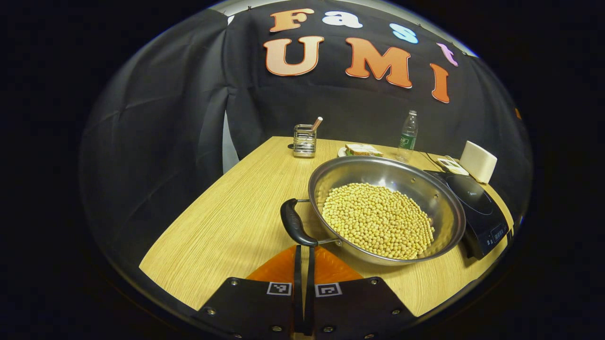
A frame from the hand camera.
The light wood-grain counter at (227, 226) lies at a distance from the wide stainless-steel pot at (387, 208) of about 0.285 m.
The distance between the lens and the light wood-grain counter at (227, 226) is 0.205 m.
Subtracting the depth of the wide stainless-steel pot at (387, 208) from that of the spot at (236, 72) gives 0.328 m.
Looking through the camera, the spot at (404, 205) is about 0.251 m away.
The estimated depth of the spot at (393, 196) from the camera is 0.282 m.
Looking at the spot at (419, 151) and the spot at (401, 211), the one further back is the spot at (419, 151).
The estimated depth of the spot at (250, 268) from the camera is 0.143 m.
